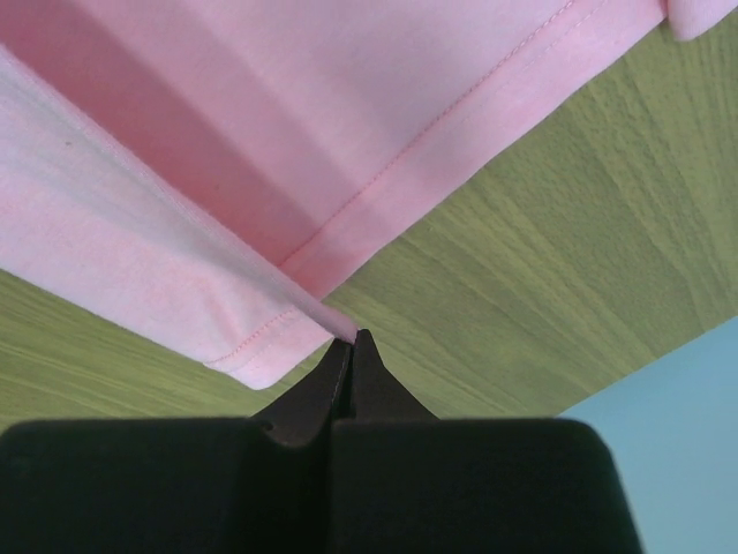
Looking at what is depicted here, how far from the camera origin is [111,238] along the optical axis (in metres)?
0.15

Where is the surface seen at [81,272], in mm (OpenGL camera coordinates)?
(-100, 3, -155)

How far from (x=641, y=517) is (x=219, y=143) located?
0.29m

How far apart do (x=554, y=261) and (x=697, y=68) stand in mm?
81

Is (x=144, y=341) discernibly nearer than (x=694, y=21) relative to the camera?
No

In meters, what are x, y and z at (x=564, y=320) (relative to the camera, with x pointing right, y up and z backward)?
(0.094, -0.019, -0.220)

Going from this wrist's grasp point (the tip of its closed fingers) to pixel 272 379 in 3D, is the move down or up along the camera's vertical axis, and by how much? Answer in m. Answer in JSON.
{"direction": "down", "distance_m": 0.026}

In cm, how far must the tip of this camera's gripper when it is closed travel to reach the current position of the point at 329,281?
3.6

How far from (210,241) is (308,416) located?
0.09m

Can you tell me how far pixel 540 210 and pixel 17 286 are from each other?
0.621 ft

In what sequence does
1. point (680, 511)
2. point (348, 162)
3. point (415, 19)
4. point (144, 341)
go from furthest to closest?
1. point (680, 511)
2. point (144, 341)
3. point (348, 162)
4. point (415, 19)

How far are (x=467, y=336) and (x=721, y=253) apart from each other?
12.2cm

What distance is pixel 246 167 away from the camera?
0.14 metres

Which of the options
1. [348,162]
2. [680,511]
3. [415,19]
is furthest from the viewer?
[680,511]

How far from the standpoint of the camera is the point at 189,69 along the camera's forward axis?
12.0 cm

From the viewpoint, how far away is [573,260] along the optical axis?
0.635 feet

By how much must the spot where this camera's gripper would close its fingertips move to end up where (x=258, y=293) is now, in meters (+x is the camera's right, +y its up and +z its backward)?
(-0.038, 0.014, -0.024)

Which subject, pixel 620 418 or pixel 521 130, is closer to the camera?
pixel 521 130

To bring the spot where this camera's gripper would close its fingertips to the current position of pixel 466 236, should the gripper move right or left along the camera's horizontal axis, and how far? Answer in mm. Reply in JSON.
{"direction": "right", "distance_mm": 42}

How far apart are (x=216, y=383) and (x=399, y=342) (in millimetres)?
86

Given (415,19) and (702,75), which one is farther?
(702,75)

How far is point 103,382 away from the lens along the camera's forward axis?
0.641 feet

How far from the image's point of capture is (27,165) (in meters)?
0.13

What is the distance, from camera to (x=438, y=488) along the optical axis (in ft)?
0.10

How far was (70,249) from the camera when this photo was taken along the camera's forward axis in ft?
0.49

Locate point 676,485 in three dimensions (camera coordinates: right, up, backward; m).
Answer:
(0.168, -0.113, -0.249)

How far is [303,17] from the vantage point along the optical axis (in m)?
0.12
